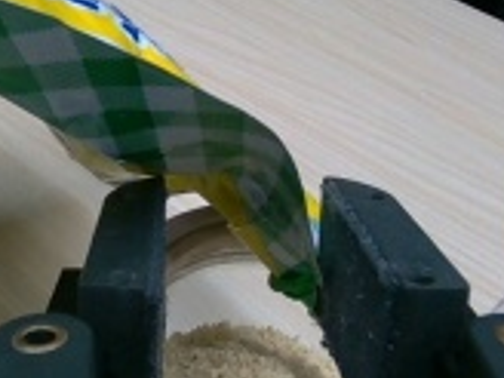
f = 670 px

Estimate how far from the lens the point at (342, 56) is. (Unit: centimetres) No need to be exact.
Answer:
about 44 centimeters
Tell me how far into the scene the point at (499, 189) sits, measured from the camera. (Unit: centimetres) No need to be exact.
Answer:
about 36 centimeters
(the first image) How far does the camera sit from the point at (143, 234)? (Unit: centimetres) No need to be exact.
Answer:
about 9 centimeters
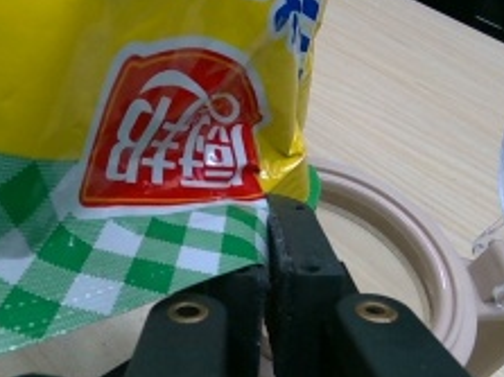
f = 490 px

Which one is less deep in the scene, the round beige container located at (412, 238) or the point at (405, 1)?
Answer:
the round beige container located at (412, 238)
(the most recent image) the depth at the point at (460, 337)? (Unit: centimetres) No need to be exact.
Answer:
about 12 centimeters
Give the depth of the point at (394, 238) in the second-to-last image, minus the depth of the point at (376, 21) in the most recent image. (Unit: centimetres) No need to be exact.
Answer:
-40 centimeters
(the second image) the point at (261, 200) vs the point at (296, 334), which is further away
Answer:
the point at (261, 200)
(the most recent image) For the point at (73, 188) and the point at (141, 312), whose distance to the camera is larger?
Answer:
the point at (141, 312)
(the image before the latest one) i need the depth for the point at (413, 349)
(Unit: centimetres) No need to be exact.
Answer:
about 8 centimeters
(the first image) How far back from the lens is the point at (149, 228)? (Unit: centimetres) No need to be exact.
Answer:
about 9 centimeters
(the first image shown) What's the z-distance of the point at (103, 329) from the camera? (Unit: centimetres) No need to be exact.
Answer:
about 7 centimeters
